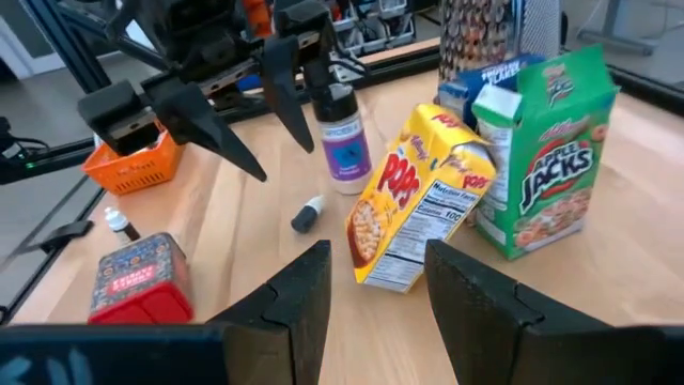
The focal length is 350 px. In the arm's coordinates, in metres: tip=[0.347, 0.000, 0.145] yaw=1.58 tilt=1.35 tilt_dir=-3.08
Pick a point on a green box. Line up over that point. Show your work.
Green box: at (540, 150)
Where the gripper would land: below the image
Error right in the image ≈ 0.106 m
Error up in the image ≈ 0.118 m
Image right, in the arm's axes = (cos(yaw), sin(yaw)) = (cos(1.58), sin(1.58)) = (-0.009, 1.000)
Image up, in the arm's axes = (-sin(yaw), cos(yaw)) = (-1.000, -0.009)
Move = error right × image right + error up × image up = 0.106 × (-0.009, 1.000) + 0.118 × (-1.000, -0.009) = (-0.119, 0.105) m
Goal = tip + move = (0.347, 0.000) + (-0.119, 0.105) = (0.228, 0.105) m
Distance to move = √((-0.119)² + 0.105²) = 0.159 m
Lined up already (within 0.02 m)? 0.159 ≥ 0.02, so no
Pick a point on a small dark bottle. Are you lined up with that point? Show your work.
Small dark bottle: at (306, 218)
Where the gripper would land: below the image
Error right in the image ≈ -0.079 m
Error up in the image ≈ 0.195 m
Image right, in the arm's axes = (cos(yaw), sin(yaw)) = (cos(1.58), sin(1.58)) = (-0.009, 1.000)
Image up, in the arm's axes = (-sin(yaw), cos(yaw)) = (-1.000, -0.009)
Move = error right × image right + error up × image up = -0.079 × (-0.009, 1.000) + 0.195 × (-1.000, -0.009) = (-0.194, -0.081) m
Goal = tip + move = (0.347, 0.000) + (-0.194, -0.081) = (0.153, -0.081) m
Distance to move = √((-0.194)² + (-0.081)²) = 0.210 m
Lined up (within 0.02 m)? 0.210 ≥ 0.02, so no
